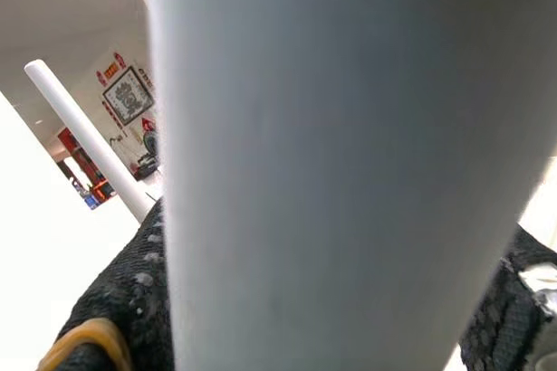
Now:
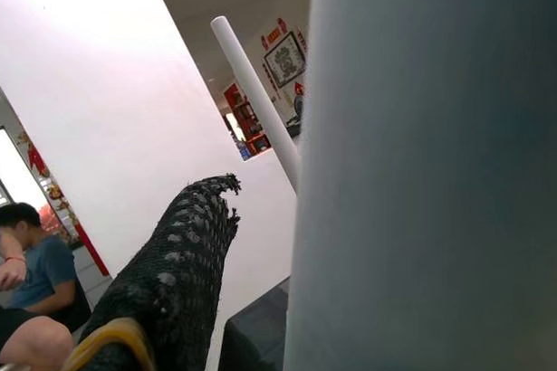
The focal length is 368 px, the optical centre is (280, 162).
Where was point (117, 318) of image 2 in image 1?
on the gripper
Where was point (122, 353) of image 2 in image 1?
on the gripper
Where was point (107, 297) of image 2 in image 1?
on the gripper
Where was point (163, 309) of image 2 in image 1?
on the gripper
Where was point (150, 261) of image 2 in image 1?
on the gripper
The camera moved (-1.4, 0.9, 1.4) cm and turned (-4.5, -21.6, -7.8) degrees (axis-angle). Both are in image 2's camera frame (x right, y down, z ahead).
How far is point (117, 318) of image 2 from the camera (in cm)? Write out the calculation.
In image 1: it moves with the camera, so can't triangulate
Depth: about 6.3 cm
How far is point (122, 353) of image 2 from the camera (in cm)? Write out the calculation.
In image 1: it moves with the camera, so can't triangulate
Depth: about 6.0 cm
